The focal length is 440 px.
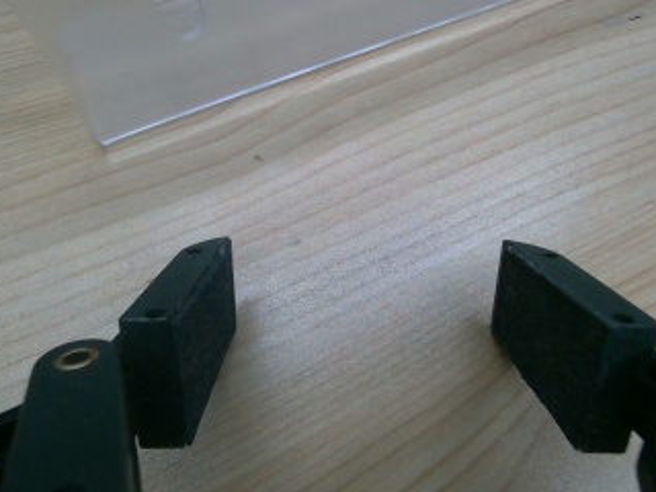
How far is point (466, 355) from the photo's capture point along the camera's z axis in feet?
0.341

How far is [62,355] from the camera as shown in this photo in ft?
0.199

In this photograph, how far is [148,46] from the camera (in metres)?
0.119

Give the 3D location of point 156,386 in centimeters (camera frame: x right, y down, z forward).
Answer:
(-2.5, 2.1, 6.4)

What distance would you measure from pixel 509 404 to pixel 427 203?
0.183 feet

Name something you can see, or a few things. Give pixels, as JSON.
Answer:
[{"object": "clear plastic sheet", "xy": [226, 52]}]

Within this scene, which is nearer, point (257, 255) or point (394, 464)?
point (394, 464)

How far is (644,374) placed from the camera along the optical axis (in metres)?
0.062

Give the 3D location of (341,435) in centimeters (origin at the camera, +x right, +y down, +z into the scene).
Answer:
(0.3, 4.1, 9.5)

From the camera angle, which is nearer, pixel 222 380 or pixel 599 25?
pixel 222 380

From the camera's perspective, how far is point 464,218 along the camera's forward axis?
0.404 ft

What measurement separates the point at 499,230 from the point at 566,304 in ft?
0.177

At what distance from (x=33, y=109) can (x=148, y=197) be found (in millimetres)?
57

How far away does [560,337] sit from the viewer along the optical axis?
0.071 m

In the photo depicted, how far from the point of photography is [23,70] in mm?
151

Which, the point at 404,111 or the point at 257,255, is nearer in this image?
the point at 257,255

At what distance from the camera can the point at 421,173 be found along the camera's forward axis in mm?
131
